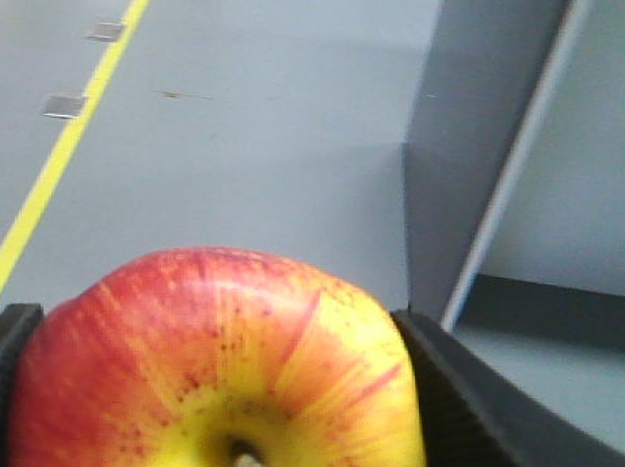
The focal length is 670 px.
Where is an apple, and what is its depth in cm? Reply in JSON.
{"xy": [218, 391], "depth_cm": 9.7}
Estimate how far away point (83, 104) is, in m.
2.072
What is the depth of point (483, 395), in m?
0.089
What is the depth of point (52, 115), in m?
2.033
